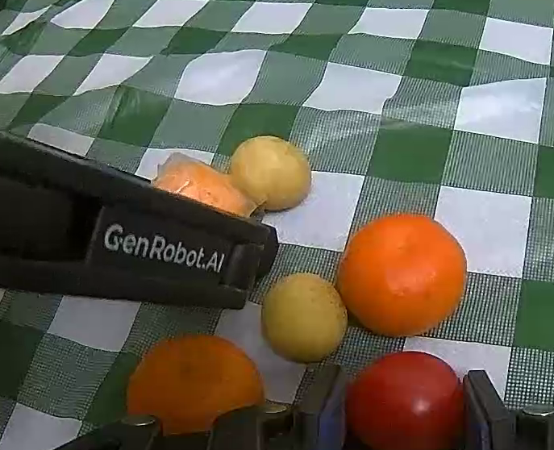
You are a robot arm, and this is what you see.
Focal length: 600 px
(1) Which of the surface at x=502, y=353 and the surface at x=239, y=78 is at the greater distance from the camera?
Solution: I'd go with the surface at x=239, y=78.
(2) Which of the surface at x=100, y=269 and the surface at x=7, y=37 is at the greater distance from the camera?
Solution: I'd go with the surface at x=7, y=37.
(3) Range to the surface at x=522, y=96 (centimetres)?
Solution: The surface at x=522, y=96 sits about 22 centimetres away.
(4) Camera distance of the surface at x=213, y=112 (centimetres)?
Solution: It's 25 centimetres away.
